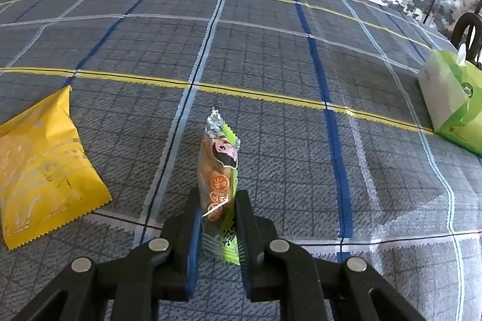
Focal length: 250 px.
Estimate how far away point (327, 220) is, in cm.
12.3
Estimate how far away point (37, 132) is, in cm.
12.4
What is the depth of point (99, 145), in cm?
14.5
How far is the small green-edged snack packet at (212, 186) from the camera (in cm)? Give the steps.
Real size ~ 1.8 cm
Endpoints: (198, 186), (236, 186)
Size in pixels = 236 - 198 = 38 px
Depth = focal length * real size / size in pixels = 250 * 1.8 / 38 = 11.8 cm
